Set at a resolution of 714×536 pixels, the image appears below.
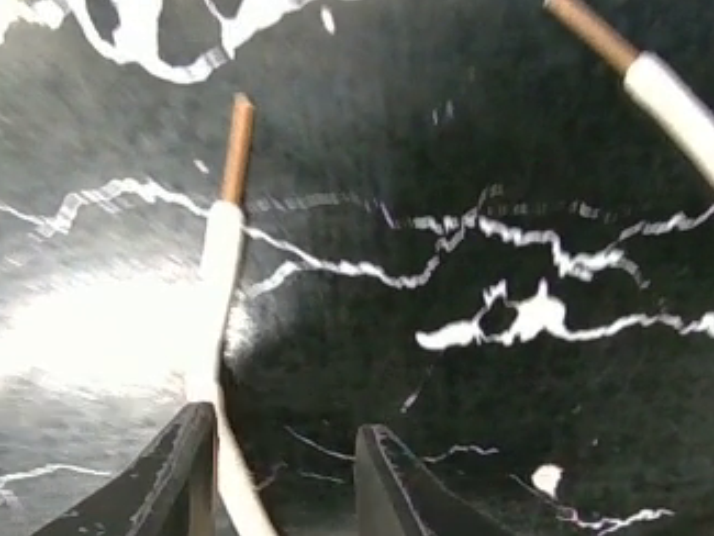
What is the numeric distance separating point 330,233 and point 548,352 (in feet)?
0.15

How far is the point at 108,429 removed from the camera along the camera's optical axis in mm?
163

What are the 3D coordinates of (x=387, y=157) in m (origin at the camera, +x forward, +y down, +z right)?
(0.156, -0.019, 0.005)

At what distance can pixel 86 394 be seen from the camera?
0.16 meters

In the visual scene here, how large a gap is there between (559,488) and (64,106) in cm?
11.6

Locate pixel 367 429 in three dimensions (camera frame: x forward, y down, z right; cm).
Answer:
(14.2, 2.7, 0.2)

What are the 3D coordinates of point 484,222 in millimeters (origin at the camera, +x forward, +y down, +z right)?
(157, -8, 22)

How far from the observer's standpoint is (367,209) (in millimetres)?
157

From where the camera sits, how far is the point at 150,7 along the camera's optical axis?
0.15 m

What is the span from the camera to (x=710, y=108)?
0.15 metres

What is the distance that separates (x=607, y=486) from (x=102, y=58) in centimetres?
12.2

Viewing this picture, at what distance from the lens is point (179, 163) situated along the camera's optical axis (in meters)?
0.16

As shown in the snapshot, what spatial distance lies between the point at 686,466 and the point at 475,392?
0.04m

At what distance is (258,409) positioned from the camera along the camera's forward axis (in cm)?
16.2

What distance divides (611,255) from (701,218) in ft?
0.05

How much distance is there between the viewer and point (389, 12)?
6.04 inches

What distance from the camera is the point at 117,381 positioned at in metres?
0.16

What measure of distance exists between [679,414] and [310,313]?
70 millimetres
